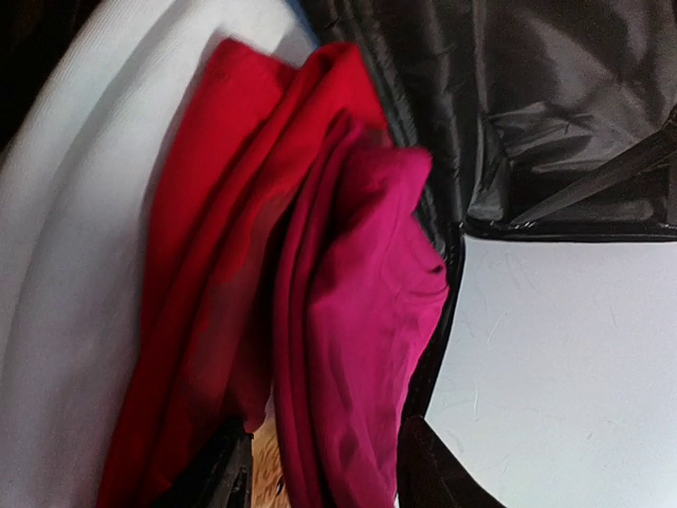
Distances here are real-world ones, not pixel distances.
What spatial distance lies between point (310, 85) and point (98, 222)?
0.059 metres

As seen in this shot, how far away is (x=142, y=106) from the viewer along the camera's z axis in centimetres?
6.3

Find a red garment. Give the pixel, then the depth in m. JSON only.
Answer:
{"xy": [212, 265], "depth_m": 0.074}

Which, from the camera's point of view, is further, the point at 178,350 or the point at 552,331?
the point at 552,331

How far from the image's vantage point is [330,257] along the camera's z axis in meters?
0.083

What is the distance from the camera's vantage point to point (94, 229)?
0.199 ft

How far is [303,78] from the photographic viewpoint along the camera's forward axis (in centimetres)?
8.4

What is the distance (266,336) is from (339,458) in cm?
3.5

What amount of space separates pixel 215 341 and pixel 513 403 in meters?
0.506

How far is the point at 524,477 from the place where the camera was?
0.409 m

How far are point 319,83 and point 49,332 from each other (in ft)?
0.275

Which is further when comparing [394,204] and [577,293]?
[577,293]

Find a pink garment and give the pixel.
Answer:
(360, 318)

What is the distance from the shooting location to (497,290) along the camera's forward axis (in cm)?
47.2

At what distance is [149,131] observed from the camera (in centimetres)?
6.6

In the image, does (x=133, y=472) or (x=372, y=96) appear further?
(x=372, y=96)

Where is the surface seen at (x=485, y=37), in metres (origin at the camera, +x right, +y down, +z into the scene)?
(0.120, -0.163, 0.230)

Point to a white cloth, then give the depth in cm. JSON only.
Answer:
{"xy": [74, 265], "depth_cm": 5.8}

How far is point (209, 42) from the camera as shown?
7.0 centimetres

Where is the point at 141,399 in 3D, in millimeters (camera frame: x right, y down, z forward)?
(-41, 33, 66)
